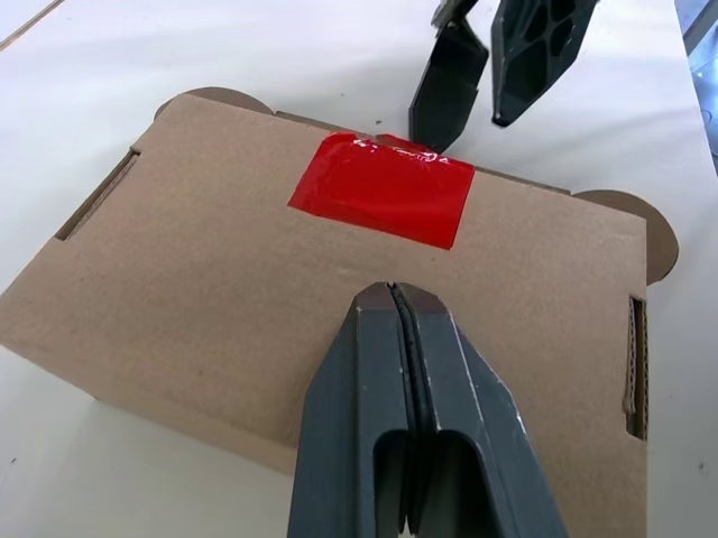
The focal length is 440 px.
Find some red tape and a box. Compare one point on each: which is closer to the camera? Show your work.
Red tape: at (399, 189), depth ≈ 11.9 cm
Box: at (187, 297), depth ≈ 9.8 cm
Comparison: 9.8 < 11.9
Closer: box
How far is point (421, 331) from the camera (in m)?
0.07
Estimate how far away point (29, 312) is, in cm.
9.5
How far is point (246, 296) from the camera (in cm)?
9.9
